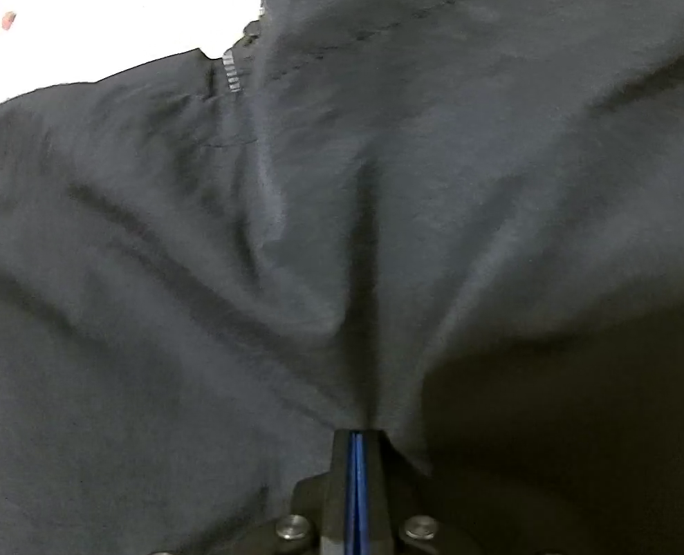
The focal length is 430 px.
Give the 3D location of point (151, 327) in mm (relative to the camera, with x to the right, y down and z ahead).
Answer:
(-74, 18, 152)

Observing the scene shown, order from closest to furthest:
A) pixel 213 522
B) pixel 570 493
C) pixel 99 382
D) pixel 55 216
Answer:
pixel 570 493, pixel 213 522, pixel 99 382, pixel 55 216

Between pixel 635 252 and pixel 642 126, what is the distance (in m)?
0.04

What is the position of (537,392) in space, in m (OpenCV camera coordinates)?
(0.053, 0.030, 0.102)

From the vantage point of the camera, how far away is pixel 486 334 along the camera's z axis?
4.34 inches

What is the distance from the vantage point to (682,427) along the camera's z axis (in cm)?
8.2

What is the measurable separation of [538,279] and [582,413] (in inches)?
1.52

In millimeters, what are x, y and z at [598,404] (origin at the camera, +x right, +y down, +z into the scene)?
(69, 32, 94)

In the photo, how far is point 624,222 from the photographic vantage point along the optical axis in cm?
9.8

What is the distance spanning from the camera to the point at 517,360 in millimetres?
106

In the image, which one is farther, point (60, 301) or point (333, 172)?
point (60, 301)

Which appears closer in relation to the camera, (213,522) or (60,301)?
(213,522)

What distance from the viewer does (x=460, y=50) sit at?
0.12 meters

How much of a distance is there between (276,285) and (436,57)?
0.312ft

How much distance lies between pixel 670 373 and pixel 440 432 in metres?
0.07

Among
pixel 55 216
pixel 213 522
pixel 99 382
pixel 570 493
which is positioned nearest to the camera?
pixel 570 493

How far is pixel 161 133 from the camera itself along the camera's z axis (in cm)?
17.6

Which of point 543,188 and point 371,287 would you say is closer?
point 543,188

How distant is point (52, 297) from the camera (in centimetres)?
16.9

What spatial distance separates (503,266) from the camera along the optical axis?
111 millimetres

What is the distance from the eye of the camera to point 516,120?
0.12m

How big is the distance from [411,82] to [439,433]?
113 mm

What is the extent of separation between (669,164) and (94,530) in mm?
238
